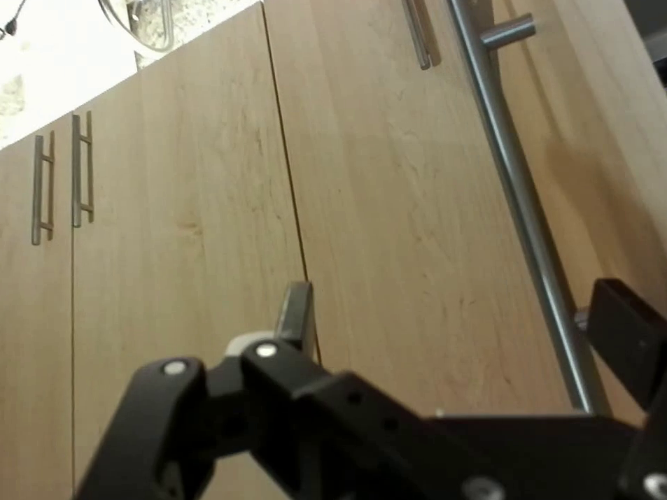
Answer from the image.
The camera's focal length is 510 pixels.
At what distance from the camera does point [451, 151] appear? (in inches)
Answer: The depth is 22.4 in.
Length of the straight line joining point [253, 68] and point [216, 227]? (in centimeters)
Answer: Close to 23.9 cm.
